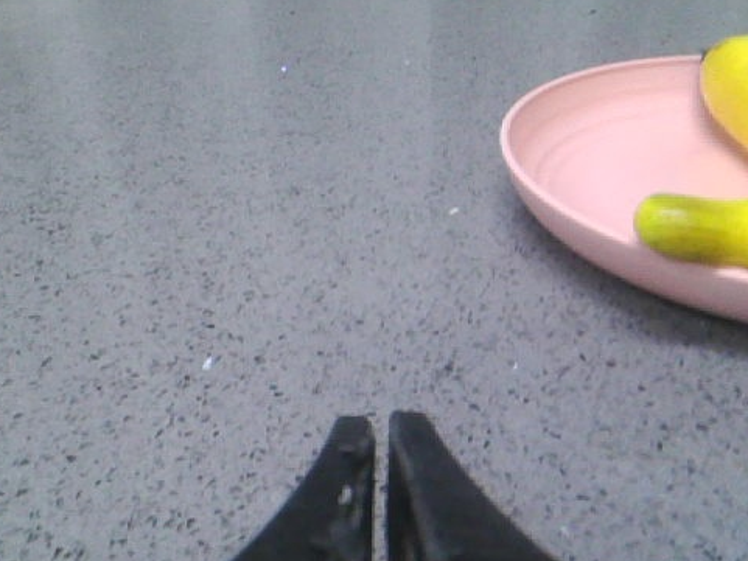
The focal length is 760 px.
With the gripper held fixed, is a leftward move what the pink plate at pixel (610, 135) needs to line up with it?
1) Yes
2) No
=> 1
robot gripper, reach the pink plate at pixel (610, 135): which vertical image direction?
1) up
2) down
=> 1
